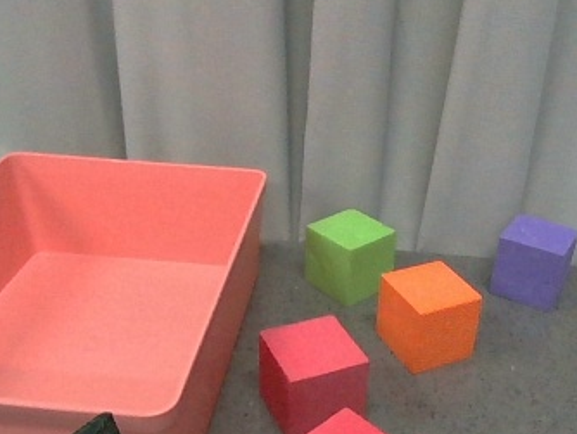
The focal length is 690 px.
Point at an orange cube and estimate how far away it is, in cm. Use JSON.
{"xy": [429, 312], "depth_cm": 52.6}
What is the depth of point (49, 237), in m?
0.677
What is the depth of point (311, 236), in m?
0.638
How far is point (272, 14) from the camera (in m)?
0.616
